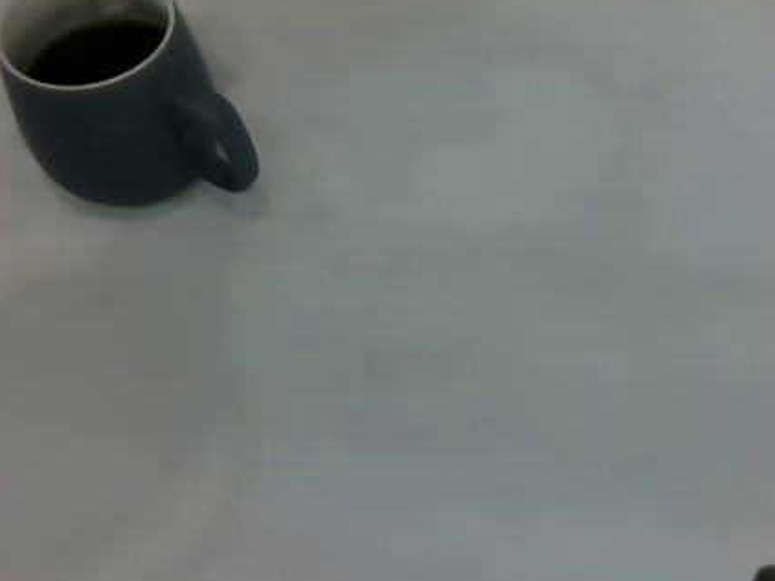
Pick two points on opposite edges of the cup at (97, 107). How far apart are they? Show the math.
Actual size ≈ 9.6 cm
Edges: (30, 146), (198, 51)
Size in pixels = √((198 - 30)² + (146 - 51)²) = 193 px
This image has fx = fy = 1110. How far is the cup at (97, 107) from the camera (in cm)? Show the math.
Distance from the camera = focal length · actual size / size in pixels = 1110 · 9.6 / 193 = 55.2 cm
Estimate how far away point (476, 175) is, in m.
0.591
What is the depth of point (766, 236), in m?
0.575
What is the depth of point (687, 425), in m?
0.519
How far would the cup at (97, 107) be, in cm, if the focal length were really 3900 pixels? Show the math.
Distance from the camera = focal length · actual size / size in pixels = 3900 · 9.6 / 193 = 194.0 cm
